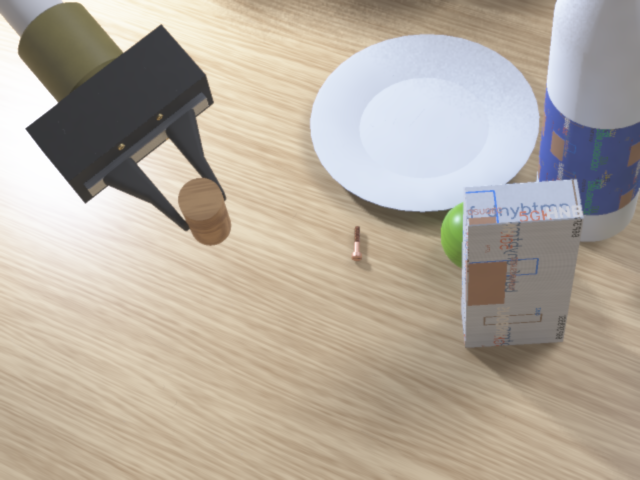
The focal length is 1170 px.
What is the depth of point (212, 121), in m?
1.138
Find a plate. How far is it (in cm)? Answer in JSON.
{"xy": [424, 121], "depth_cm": 110.9}
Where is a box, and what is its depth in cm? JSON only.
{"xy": [519, 261], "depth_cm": 86.6}
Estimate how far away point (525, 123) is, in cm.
108.3
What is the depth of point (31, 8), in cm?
84.4
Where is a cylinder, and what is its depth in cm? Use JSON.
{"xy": [205, 211], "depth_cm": 78.9}
